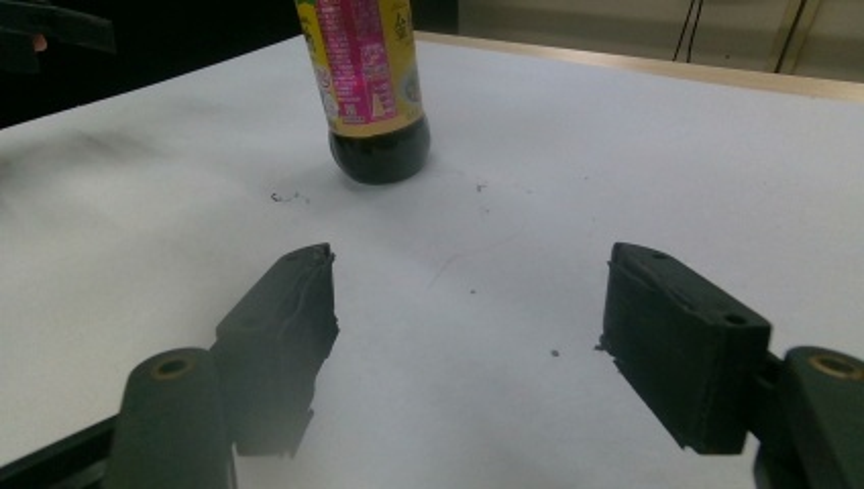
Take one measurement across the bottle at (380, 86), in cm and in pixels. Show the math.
True size ≈ 5.7 cm
Opposite edges: (319, 95), (418, 81)
Apparent size = √((418 − 319)² + (95 − 81)²) = 100 px
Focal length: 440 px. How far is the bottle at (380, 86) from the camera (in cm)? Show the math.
Distance = focal length × true size ÷ apparent size = 440 × 5.7 ÷ 100 = 25.1 cm
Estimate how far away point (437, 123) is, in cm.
34.8
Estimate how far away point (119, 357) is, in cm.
19.3
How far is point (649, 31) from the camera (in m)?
1.320
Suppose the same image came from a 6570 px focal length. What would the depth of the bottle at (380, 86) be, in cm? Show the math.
Distance = focal length × true size ÷ apparent size = 6570 × 5.7 ÷ 100 = 374.5 cm
